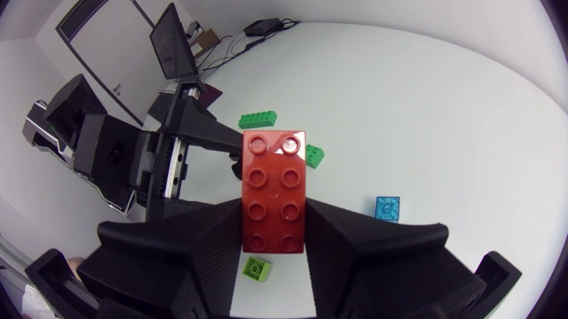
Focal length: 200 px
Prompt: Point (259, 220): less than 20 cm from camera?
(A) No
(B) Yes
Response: B

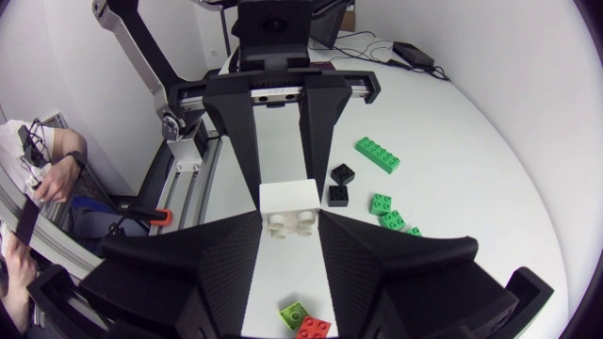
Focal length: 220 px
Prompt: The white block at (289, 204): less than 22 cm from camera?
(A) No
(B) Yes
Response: B

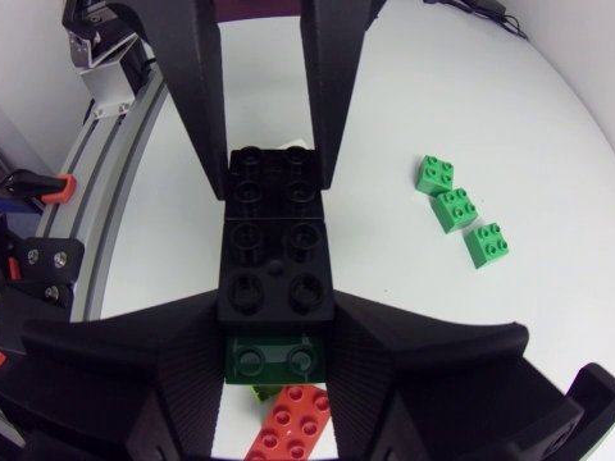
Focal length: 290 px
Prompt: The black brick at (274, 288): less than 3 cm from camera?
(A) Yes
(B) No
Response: B

